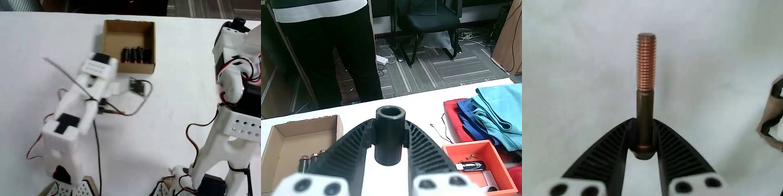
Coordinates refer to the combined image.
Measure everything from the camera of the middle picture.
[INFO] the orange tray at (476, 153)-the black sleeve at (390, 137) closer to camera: the black sleeve
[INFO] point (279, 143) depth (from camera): 42.9 cm
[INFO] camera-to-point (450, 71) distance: 161.1 cm
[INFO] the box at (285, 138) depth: 45.3 cm
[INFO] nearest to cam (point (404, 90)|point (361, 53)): point (361, 53)
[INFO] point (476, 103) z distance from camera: 44.2 cm
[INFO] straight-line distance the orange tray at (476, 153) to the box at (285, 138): 44.9 cm
